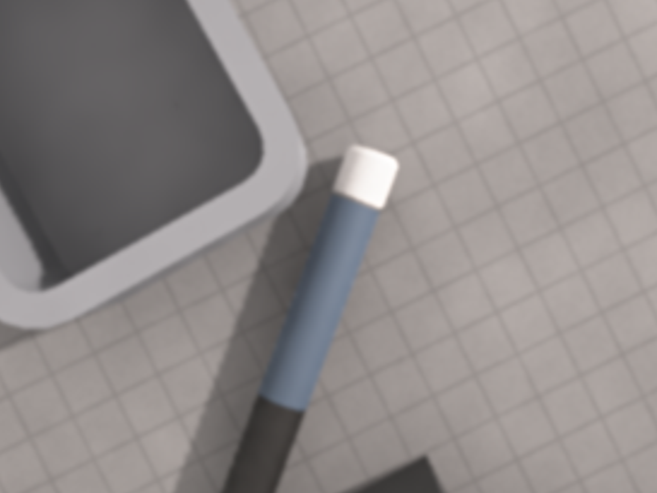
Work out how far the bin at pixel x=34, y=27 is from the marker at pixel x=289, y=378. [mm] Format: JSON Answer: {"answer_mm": 101}
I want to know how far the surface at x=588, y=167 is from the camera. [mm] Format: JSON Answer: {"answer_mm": 283}
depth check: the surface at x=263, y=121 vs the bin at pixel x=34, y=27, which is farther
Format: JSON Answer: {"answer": "bin at pixel x=34, y=27"}
